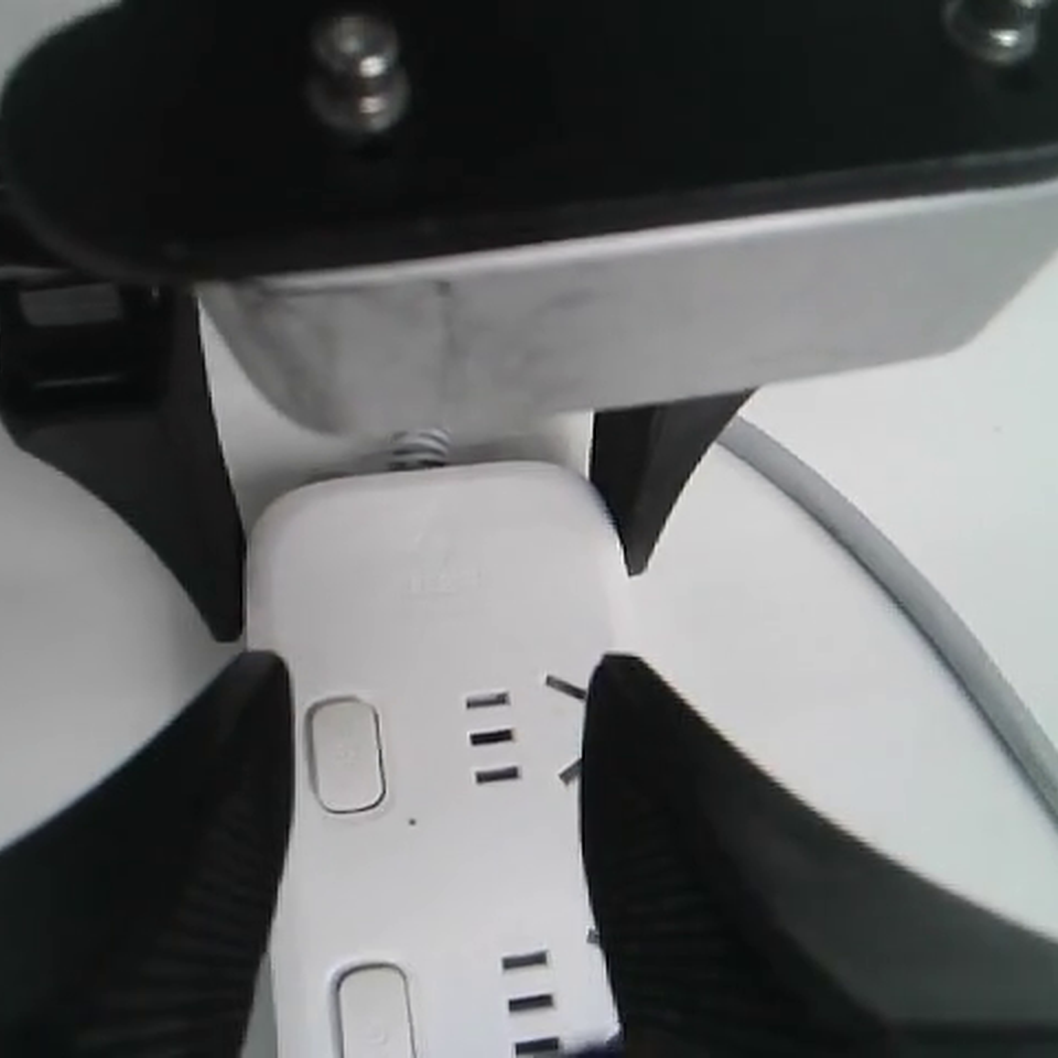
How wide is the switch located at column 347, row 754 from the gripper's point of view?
0.012m
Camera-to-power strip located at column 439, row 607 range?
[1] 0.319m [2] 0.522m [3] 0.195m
3
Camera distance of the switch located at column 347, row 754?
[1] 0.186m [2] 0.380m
1
